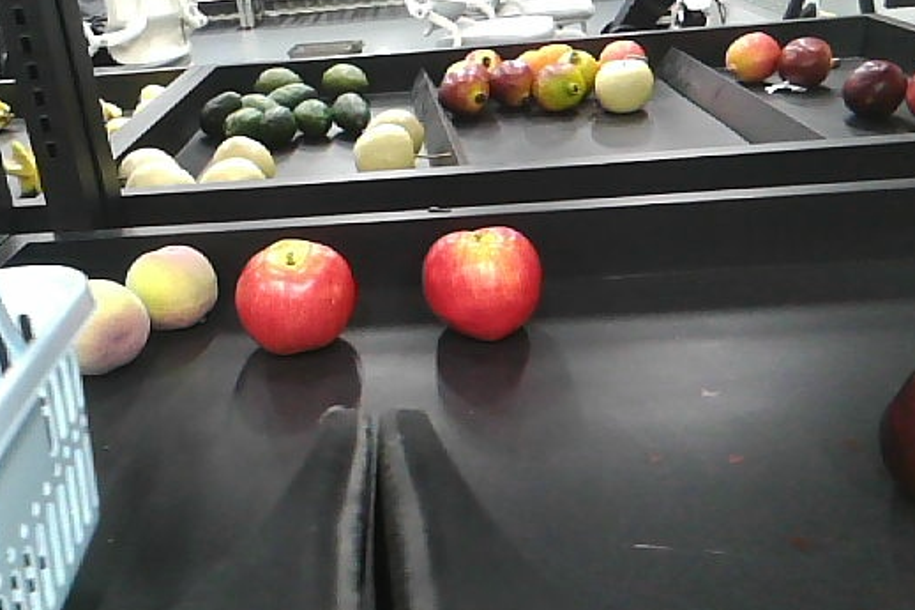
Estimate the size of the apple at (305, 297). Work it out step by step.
Actual size: about 9.9 cm
Opposite edges: (235, 297), (355, 297)
Apparent size = 355 - 235 = 120 px
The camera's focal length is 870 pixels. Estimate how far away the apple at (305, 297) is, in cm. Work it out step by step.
Depth = focal length * actual size / apparent size = 870 * 9.9 / 120 = 71.8 cm
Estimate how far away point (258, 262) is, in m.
0.721
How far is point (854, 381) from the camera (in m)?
0.626
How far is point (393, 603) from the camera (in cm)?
9.4
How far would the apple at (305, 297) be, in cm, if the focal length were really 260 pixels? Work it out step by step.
Depth = focal length * actual size / apparent size = 260 * 9.9 / 120 = 21.4 cm
